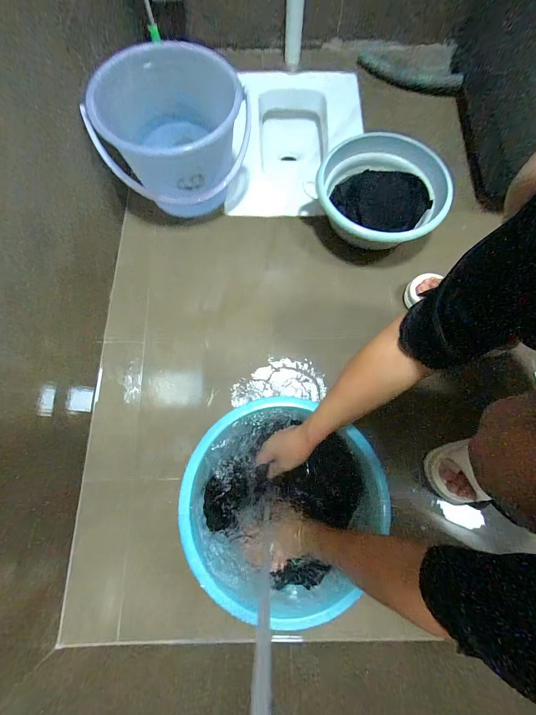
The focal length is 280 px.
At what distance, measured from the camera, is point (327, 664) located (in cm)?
46.8

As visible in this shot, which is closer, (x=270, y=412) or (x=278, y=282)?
(x=270, y=412)

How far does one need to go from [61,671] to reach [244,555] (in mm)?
334

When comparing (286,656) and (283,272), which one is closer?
(286,656)

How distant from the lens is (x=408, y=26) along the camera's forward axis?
2.705 feet

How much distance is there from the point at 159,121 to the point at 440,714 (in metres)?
1.188

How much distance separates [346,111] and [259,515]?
1242 millimetres

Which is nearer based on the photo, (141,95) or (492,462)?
(492,462)

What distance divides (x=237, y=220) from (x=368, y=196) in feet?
1.133

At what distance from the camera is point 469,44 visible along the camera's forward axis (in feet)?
2.536

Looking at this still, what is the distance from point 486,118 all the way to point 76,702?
141.6 centimetres

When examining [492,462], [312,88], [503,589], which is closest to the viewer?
[503,589]

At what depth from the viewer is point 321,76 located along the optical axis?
0.871 meters

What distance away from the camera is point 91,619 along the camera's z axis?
51.4cm

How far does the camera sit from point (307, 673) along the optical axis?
1.481 ft

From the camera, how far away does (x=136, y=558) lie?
0.574m

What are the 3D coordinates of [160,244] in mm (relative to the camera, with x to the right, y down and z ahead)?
(-272, -286, 716)

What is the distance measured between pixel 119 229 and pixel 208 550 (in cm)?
75.1

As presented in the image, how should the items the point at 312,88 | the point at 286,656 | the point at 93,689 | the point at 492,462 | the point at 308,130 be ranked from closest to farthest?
the point at 492,462, the point at 93,689, the point at 286,656, the point at 312,88, the point at 308,130

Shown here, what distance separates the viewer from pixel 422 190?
2.300 ft

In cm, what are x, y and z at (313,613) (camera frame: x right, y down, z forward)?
(6.8, 38.6, 42.8)

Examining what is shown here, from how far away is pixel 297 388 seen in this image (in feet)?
2.108

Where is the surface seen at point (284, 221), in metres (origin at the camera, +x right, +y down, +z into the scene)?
(0.044, -0.364, 0.757)
